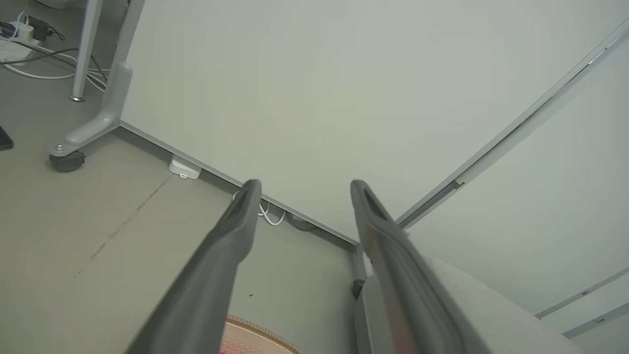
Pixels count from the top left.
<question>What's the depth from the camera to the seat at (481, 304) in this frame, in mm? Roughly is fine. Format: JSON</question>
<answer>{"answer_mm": 546}</answer>
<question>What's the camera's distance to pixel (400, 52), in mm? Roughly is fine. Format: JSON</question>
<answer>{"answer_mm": 599}</answer>
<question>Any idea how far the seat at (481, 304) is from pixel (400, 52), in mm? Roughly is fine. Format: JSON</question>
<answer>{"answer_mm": 636}</answer>
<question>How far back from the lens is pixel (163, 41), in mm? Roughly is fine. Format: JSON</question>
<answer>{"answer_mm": 579}</answer>
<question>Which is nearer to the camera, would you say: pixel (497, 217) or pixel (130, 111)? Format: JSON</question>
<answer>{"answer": "pixel (130, 111)"}</answer>
